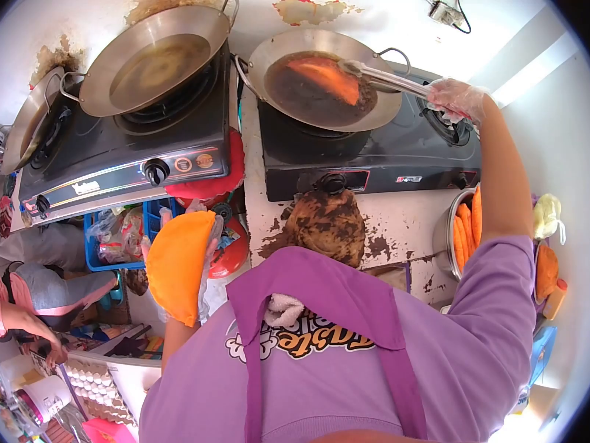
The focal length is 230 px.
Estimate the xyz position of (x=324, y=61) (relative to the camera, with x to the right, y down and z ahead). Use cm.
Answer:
(7.6, -37.7, 43.3)

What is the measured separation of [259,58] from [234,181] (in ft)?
0.887

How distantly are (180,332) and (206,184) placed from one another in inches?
11.58

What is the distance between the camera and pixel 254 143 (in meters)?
0.545

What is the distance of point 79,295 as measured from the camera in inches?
26.98

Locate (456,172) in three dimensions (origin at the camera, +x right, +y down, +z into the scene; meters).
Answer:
(0.472, -0.145, 0.523)

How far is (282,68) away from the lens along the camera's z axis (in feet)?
1.352

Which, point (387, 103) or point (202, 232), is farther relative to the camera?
point (387, 103)

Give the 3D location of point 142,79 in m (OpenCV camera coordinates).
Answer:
(-0.292, -0.284, 0.304)

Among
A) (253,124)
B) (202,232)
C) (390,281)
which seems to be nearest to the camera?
(202,232)

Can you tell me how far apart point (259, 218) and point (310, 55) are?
0.419 meters

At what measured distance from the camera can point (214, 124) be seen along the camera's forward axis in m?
0.357

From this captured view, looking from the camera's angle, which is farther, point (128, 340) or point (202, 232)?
point (128, 340)

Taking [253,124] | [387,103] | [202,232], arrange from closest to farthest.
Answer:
[202,232] < [387,103] < [253,124]

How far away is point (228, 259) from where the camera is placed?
87.4 centimetres

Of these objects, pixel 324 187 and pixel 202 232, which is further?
pixel 324 187

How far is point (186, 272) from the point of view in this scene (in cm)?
31.6

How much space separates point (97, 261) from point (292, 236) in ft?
2.772

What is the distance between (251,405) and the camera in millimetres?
137

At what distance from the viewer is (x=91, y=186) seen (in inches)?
13.38

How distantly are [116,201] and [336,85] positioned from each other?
0.569m

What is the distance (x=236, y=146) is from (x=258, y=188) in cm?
12.1

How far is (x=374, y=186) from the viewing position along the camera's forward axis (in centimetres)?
62.2
